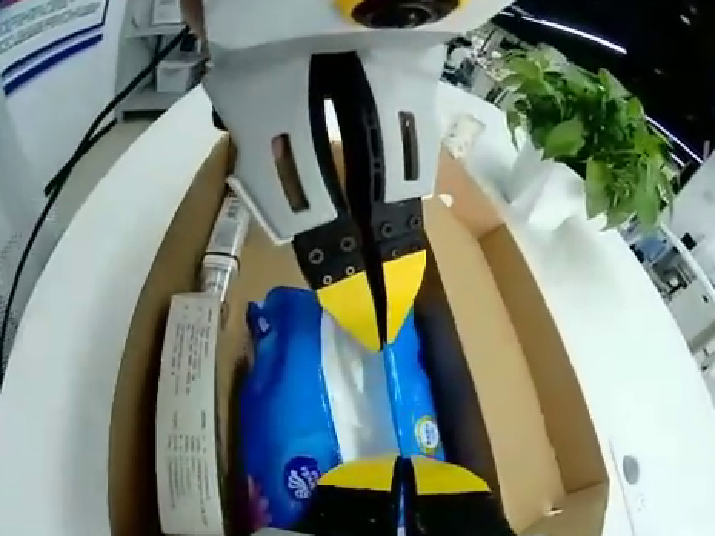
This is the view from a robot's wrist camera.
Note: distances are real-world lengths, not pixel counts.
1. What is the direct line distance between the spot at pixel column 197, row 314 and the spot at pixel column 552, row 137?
about 431 millimetres
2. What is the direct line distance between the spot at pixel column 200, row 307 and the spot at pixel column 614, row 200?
about 559 millimetres
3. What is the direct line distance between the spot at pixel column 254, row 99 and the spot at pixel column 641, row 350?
about 617 millimetres
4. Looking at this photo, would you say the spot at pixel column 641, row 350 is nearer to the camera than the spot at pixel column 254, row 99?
no
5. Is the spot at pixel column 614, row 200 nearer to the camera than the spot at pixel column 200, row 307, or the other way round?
the spot at pixel column 200, row 307
